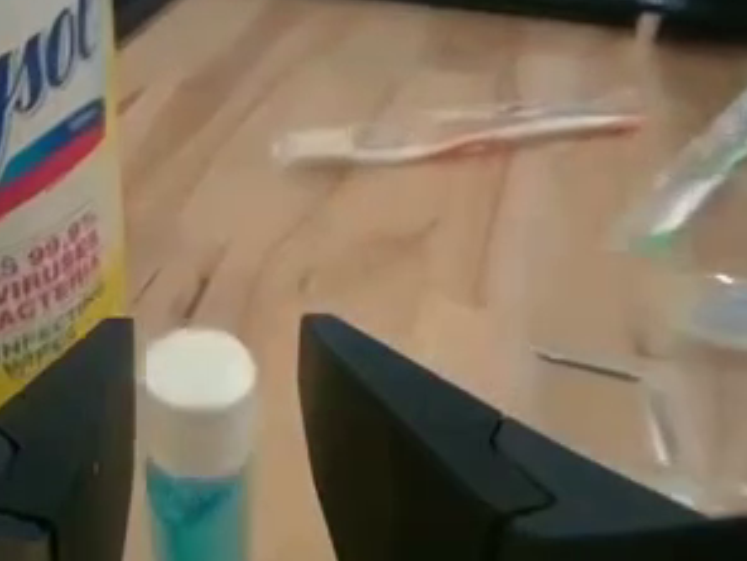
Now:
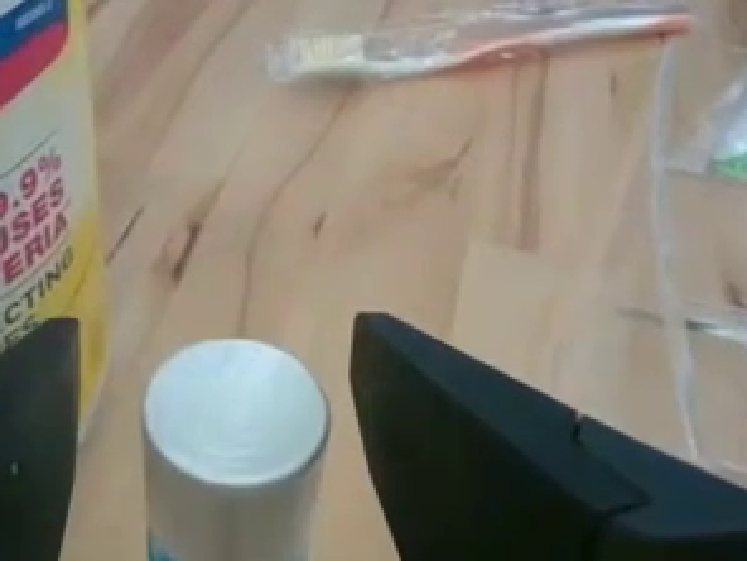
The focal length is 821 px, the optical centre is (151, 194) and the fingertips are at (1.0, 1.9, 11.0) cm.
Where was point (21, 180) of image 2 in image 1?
[69, 229]
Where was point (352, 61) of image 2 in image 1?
[340, 150]
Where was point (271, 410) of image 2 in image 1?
[221, 368]
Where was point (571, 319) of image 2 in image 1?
[502, 361]
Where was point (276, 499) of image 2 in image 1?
[220, 421]
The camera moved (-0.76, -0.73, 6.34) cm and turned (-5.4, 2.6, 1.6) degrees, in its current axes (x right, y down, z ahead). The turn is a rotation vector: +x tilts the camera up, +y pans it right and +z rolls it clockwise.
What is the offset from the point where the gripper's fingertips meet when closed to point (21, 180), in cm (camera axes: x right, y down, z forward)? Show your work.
Same point in image 1: (69, 229)
Lens distortion: small
Corrected for the turn = (69, 229) rotated by (5.4, -2.6, -1.6) degrees = (31, 154)
Parallax in y = 154 - 180 = -26 px
Pixels from centre = 154 - 194 = -40 px
Depth = (focal length * move down - pixels from centre * move ahead) / parallax = (821 * (-0.73) - (-40) * 6.34) / (-26) = (-599.33 - (-253.6)) / (-26) = -345.73 / (-26) = 13.3 cm
Right of the camera = (x - centre x) * depth / focal length = (21 - 151) * 13.3 / 821 = -2.1 cm
Down from the camera = (y - centre y) * depth / focal length = (180 - 194) * 13.3 / 821 = -0.2 cm
From the fingertips = (right, down, depth) - fingertips = (-2.1, -0.2, 13.3) - (1.0, 1.9, 11.0) = (-3.1, -2.1, 2.3) cm
Is that point where the fingertips would close? no
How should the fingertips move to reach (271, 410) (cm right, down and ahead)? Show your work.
Same point in image 1: (221, 368)
Lens distortion: small
Corrected for the turn = (221, 368) rotated by (5.4, -2.6, -1.6) degrees = (186, 287)
Parallax in y = 287 - 410 = -123 px
Pixels from centre = 287 - 194 = 93 px
Depth = (focal length * move down - pixels from centre * move ahead) / parallax = (821 * (-0.73) - 93 * 6.34) / (-123) = (-599.33 - 589.62) / (-123) = -1188.95 / (-123) = 9.7 cm
Right of the camera = (x - centre x) * depth / focal length = (271 - 151) * 9.7 / 821 = 1.4 cm
Down from the camera = (y - centre y) * depth / focal length = (410 - 194) * 9.7 / 821 = 2.6 cm
From the fingertips = (right, down, depth) - fingertips = (1.4, 2.6, 9.7) - (1.0, 1.9, 11.0) = (0.4, 0.7, -1.3) cm
Is that point where the fingertips would close? yes
